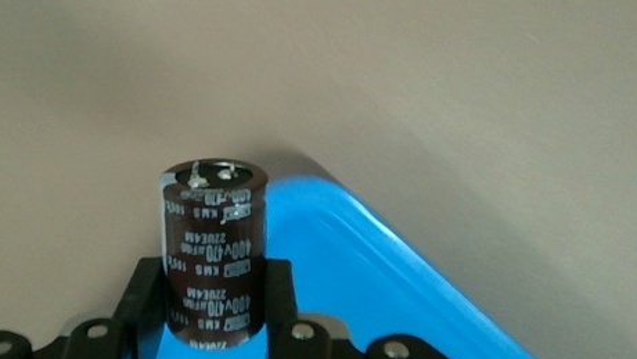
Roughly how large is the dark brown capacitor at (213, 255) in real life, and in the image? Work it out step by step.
Actual size ≈ 5.4 cm
Opposite edges: (213, 158), (213, 348)
Size in the image = 348 − 158 = 190 px
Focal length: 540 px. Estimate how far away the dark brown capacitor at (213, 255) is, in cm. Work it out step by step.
Depth = focal length × actual size ÷ size in the image = 540 × 5.4 ÷ 190 = 15.3 cm
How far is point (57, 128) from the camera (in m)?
0.285
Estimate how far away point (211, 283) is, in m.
0.145
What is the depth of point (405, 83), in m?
0.280
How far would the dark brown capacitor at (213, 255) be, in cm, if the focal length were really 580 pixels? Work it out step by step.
Depth = focal length × actual size ÷ size in the image = 580 × 5.4 ÷ 190 = 16.5 cm
